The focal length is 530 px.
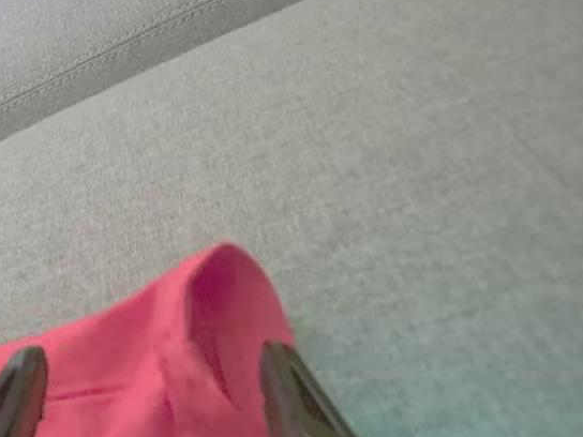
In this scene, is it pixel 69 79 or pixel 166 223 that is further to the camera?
pixel 69 79

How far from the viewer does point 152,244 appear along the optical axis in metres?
0.151

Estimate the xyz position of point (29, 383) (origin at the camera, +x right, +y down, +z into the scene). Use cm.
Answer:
(-4.6, 2.9, 8.5)

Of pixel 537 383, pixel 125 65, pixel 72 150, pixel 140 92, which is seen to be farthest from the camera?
pixel 125 65

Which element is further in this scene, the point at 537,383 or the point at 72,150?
the point at 72,150

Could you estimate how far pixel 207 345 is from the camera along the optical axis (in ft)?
0.372

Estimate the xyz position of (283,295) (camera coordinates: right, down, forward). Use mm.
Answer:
(-2, 18, 128)

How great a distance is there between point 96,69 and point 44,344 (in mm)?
309

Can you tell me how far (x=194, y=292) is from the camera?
11.7cm

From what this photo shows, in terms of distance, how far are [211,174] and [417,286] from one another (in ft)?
0.246

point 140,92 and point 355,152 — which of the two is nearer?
point 355,152

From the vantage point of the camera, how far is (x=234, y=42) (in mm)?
260

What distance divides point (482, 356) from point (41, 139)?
208mm

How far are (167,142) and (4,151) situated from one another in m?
0.107

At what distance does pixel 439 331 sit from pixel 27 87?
0.371 m

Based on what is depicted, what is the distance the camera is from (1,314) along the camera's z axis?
14.2cm

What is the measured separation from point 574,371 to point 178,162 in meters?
0.124

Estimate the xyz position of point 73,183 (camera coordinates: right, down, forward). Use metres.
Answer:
(-0.080, -0.015, 0.190)

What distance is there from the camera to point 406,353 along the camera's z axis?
0.369 ft

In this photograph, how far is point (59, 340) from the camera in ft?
0.388

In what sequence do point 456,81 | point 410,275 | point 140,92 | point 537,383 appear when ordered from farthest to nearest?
point 140,92, point 456,81, point 410,275, point 537,383

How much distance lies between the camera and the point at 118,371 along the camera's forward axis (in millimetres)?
117

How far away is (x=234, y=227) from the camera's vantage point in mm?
149
